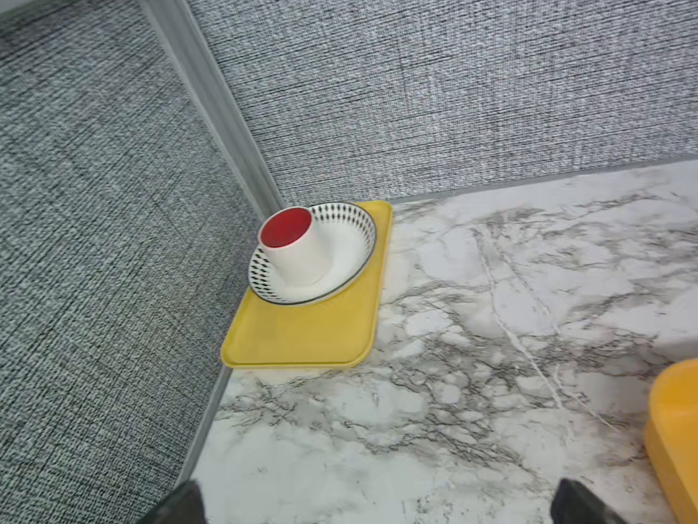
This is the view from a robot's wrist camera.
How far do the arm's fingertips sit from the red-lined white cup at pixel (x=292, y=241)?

41.7 cm

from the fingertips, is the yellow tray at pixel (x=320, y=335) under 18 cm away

no

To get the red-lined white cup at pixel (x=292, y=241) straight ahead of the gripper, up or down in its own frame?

down

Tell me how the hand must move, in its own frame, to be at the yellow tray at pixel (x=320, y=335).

left by 6.8 cm, down by 17.1 cm, forward by 33.5 cm

